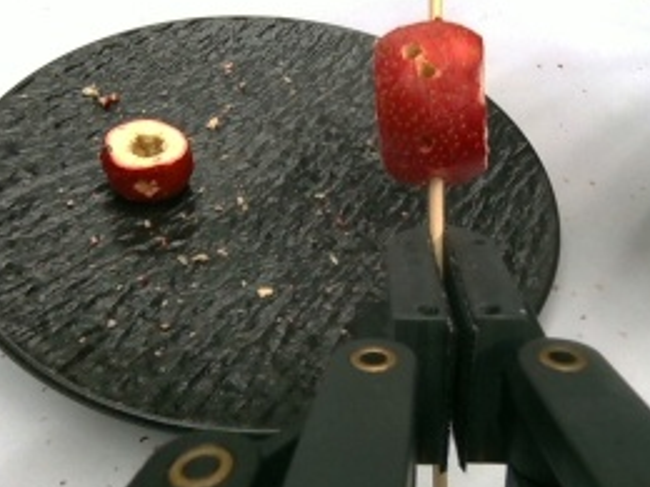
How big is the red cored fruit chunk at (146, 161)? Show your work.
Real span ≈ 2.9 cm
Edges: (101, 161), (193, 161)
Span in pixels = 193 − 101 = 92 px
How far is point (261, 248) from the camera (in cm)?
18.8
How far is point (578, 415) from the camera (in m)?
0.06
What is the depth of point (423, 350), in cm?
7.8
